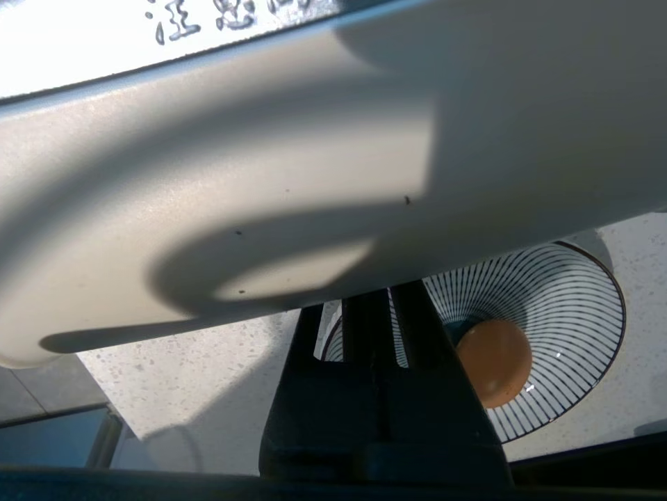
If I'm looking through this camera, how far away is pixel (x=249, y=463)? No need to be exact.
about 0.36 meters
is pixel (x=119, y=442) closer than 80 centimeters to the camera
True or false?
false
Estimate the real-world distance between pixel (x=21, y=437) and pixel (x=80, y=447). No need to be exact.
about 0.24 meters
